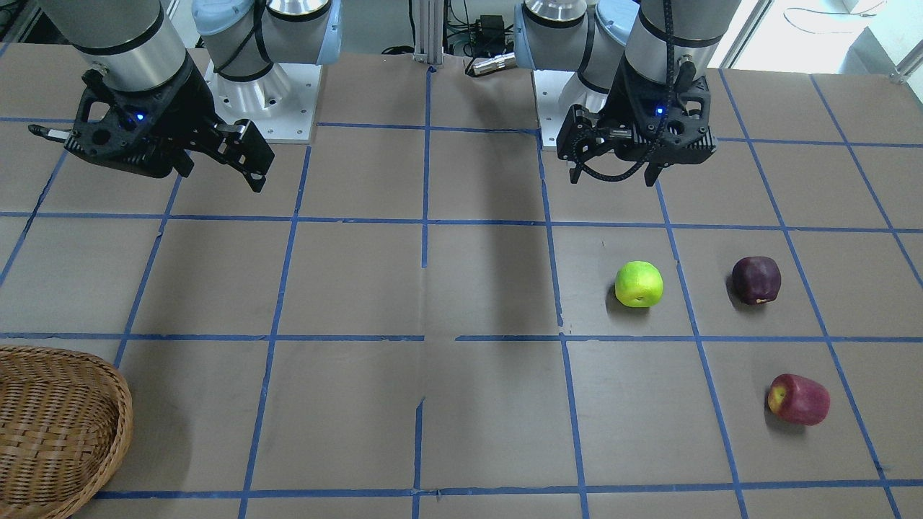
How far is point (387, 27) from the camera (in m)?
2.299
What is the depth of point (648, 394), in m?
0.824
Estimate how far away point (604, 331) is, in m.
0.873
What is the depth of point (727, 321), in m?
0.897
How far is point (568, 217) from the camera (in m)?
0.992
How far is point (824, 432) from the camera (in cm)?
80.0
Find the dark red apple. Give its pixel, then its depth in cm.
(755, 279), 87.1 cm
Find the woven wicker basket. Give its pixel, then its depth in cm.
(67, 417), 74.3 cm
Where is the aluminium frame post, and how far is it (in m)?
(428, 13), 1.091 m
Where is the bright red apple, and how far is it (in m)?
(797, 398), 0.762 m
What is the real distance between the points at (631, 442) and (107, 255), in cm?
95.5
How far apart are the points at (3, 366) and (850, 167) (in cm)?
160.4
